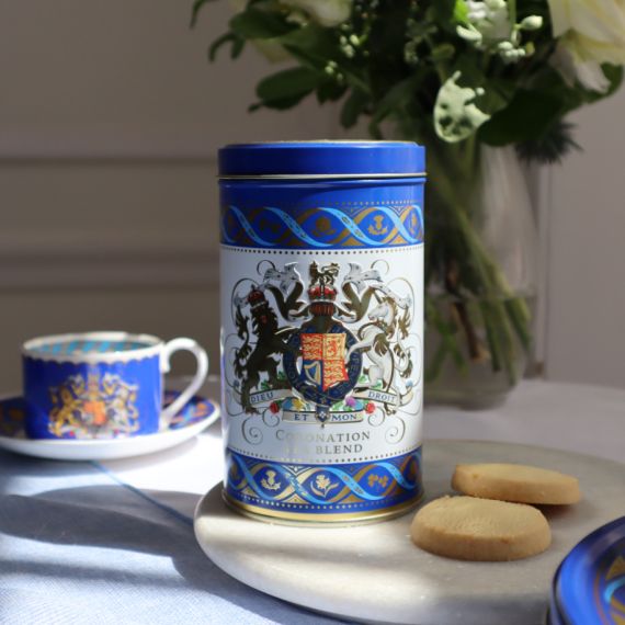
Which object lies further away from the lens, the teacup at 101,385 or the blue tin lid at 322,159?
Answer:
The teacup.
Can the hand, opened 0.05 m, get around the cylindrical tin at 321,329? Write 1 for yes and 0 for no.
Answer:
0
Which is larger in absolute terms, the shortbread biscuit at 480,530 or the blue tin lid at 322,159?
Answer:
The blue tin lid.
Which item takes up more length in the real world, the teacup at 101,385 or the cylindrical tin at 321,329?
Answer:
The cylindrical tin.
